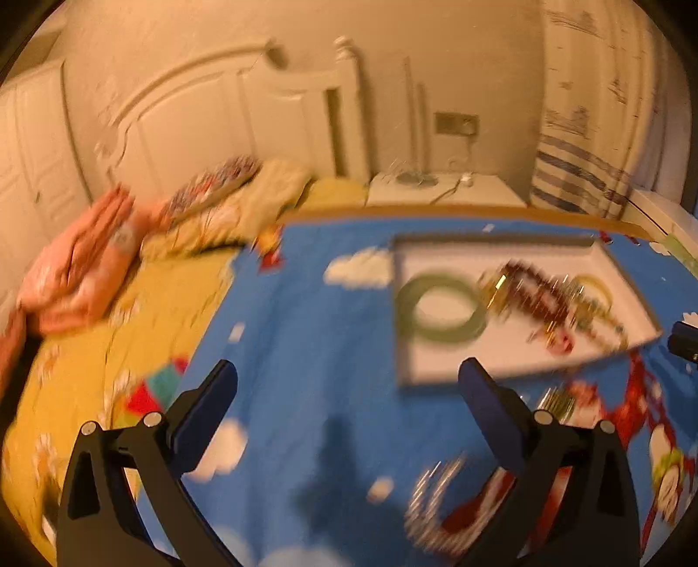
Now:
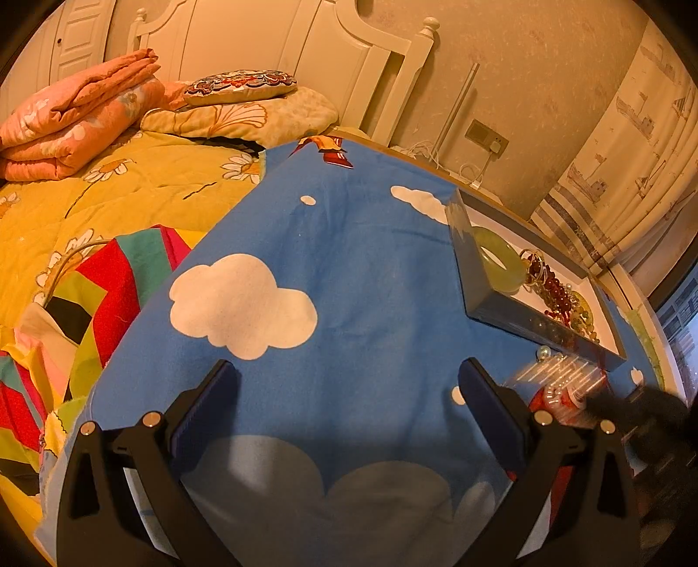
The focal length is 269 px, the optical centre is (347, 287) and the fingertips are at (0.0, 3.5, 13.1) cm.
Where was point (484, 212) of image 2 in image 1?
[435, 243]
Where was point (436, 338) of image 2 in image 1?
[355, 439]
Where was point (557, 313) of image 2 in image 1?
[551, 327]
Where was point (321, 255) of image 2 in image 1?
[247, 387]
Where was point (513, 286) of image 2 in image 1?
[470, 333]
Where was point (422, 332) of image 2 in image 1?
[338, 438]
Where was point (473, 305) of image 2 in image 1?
[401, 388]
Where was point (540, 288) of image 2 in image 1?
[522, 304]
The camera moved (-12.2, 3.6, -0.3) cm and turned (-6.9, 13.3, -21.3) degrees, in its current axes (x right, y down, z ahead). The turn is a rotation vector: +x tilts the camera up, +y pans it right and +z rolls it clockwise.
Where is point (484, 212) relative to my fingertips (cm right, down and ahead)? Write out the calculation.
Match in image 1: (435, 243)
Lens distortion: too large to triangulate
Depth by eye ≈ 29.4 cm
Right of the camera ≈ 17.0 cm
Down from the camera ≈ -9.3 cm
From the fingertips = (right, down, depth) − fingertips = (17.0, -9.3, 29.4) − (0.0, 3.5, 13.1) = (17.0, -12.8, 16.3) cm
Between the fingers? no
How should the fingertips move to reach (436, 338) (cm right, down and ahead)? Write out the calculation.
Match in image 1: (355, 439)
Lens distortion: large, but it has little effect on this depth
With the camera's turn undone = (355, 439) rotated by (6.9, -13.3, 21.3) degrees = (245, 386)
Shift in x = 245 − 436 = -191 px
Pixels from centre = 245 − 347 = -102 px
Depth = (focal length × move right − pixels from centre × move ahead) ÷ shift = (269 × (-12.2) − (-102) × (-0.3)) ÷ (-191) = (-3281.8 − 30.6) ÷ (-191) = -3312.4 ÷ (-191) = 17.3 cm
Right of the camera ≈ 6.0 cm
Down from the camera ≈ 3.4 cm
From the fingertips = (right, down, depth) − fingertips = (6.0, 3.4, 17.3) − (0.0, 3.5, 13.1) = (6.0, -0.1, 4.2) cm
Between the fingers? no
